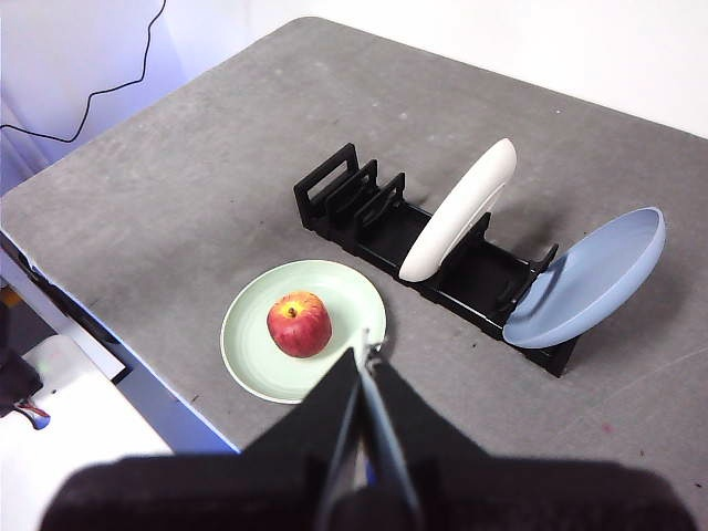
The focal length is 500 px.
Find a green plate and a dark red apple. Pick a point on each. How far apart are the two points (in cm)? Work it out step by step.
Green plate: at (277, 376), depth ≈ 57.5 cm
Dark red apple: at (299, 321), depth ≈ 54.7 cm
Offset in the image plane ≈ 7.3 cm
Depth offset = 57.5 - 54.7 = 2.8 cm
Straight-line distance = √(offset in the image plane² + depth offset²) = √(7.3² + 2.8²) = 7.8 cm
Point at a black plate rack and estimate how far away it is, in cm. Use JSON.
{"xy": [480, 282], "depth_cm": 63.7}
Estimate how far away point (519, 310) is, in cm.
59.3
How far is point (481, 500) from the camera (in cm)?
5.3
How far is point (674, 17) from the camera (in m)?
0.699
